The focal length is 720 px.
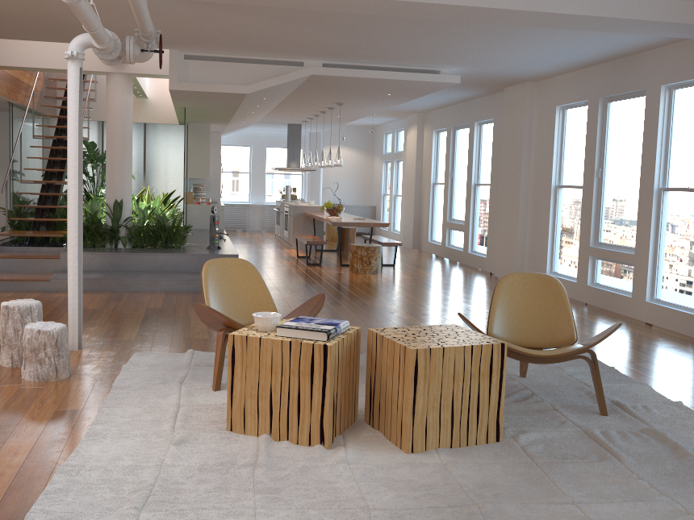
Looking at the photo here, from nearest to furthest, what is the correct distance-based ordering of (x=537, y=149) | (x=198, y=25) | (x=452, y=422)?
(x=452, y=422) → (x=198, y=25) → (x=537, y=149)

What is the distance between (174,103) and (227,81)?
1.55 meters

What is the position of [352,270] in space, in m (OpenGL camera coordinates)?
(0.07, -0.15, -10.32)

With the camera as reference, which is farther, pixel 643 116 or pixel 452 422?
pixel 643 116

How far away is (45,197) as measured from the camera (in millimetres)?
9817

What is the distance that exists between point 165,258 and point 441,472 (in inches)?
237

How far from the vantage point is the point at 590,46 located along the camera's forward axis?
707 cm

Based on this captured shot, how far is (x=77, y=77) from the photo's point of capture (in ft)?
16.4

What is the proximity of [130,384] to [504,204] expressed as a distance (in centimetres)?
698

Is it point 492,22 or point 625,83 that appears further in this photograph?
point 625,83

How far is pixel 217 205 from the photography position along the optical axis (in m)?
12.9

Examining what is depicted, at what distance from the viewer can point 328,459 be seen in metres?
3.35

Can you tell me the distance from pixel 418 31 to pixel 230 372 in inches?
165

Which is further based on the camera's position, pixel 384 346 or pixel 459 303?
pixel 459 303

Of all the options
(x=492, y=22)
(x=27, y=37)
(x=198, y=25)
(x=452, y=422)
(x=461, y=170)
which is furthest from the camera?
(x=461, y=170)

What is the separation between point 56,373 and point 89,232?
480cm

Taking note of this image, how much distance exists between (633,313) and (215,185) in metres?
9.97

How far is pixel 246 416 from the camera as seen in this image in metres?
3.60

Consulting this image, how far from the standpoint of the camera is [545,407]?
14.0 ft

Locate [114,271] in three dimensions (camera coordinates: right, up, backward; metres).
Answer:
(-2.78, -0.13, -8.45)

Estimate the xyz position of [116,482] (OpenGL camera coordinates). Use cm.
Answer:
(-97, -94, -301)

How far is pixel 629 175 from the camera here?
7656 mm

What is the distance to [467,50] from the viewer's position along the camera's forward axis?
7.45 metres
